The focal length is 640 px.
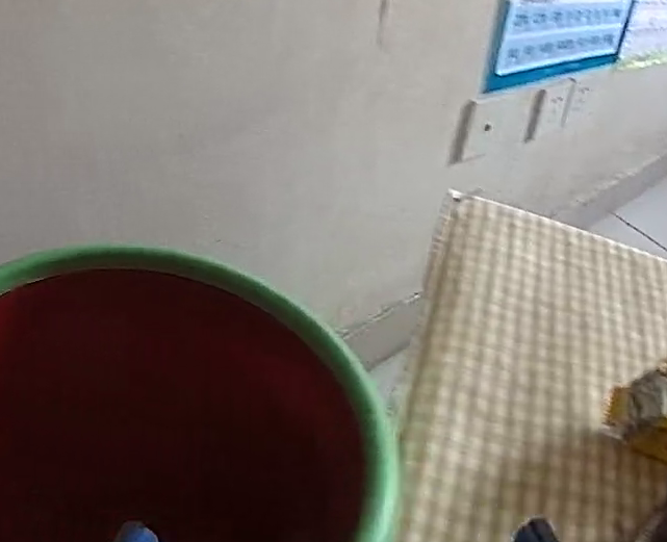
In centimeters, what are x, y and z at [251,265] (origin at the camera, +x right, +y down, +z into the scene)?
(-8.2, -0.6, 64.0)

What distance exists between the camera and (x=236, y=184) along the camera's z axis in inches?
22.15

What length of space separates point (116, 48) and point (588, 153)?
0.921 m

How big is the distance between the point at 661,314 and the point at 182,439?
0.320 meters

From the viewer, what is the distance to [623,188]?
1.328 metres

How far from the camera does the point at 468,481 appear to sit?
0.886ft

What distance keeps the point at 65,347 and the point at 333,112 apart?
14.13 inches

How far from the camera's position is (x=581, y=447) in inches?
11.33

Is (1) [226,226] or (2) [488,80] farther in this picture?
(2) [488,80]

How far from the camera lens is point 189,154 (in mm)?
508

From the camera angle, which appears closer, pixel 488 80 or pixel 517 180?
pixel 488 80

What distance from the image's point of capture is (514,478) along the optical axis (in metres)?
0.272

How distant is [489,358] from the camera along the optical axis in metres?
0.329

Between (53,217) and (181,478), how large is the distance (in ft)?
0.701

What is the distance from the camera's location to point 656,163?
1427 mm

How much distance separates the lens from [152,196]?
19.81 inches

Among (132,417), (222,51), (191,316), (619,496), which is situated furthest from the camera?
(222,51)

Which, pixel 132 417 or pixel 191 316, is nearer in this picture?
pixel 191 316

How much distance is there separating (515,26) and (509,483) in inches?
24.35

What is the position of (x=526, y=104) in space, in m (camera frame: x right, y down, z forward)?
(0.262, -0.236, 0.841)

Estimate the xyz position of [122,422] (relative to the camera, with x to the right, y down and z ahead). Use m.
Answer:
(-0.133, 0.092, 0.379)

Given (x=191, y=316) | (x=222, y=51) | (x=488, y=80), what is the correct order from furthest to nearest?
(x=488, y=80), (x=222, y=51), (x=191, y=316)

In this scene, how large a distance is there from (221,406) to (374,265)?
1.527 feet
